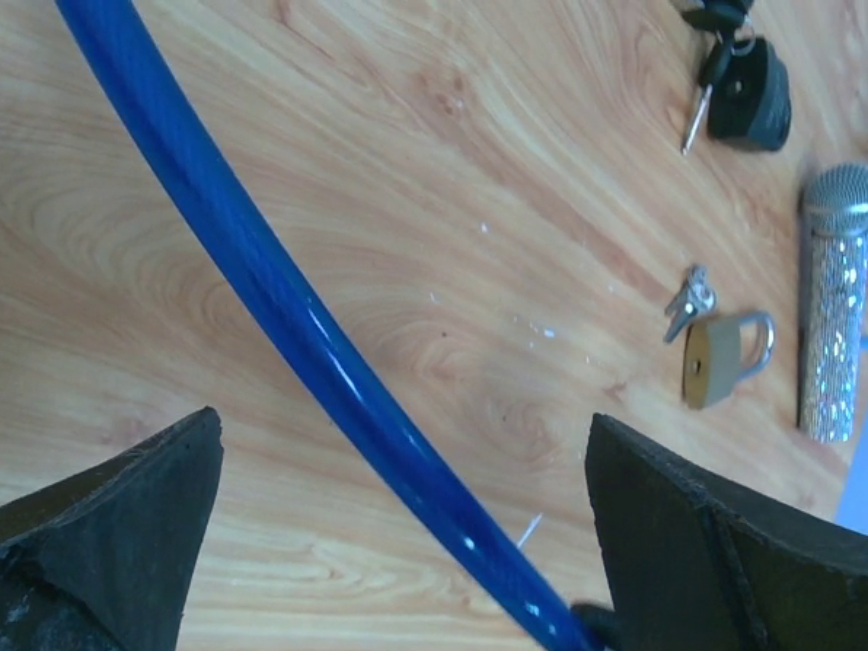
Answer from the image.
the brass padlock at (715, 360) lateral side: Right
